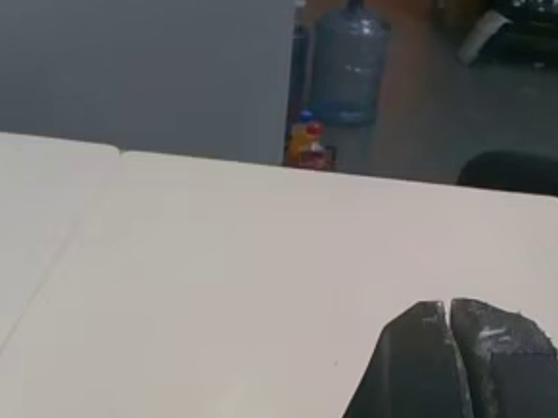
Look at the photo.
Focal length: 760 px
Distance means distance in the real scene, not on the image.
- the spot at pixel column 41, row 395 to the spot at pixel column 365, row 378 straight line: 37.0 cm
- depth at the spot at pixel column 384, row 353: 7.6 cm
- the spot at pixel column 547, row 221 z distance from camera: 60.4 cm
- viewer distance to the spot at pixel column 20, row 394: 41.3 cm
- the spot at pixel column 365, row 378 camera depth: 7.7 cm
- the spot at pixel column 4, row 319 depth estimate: 46.4 cm
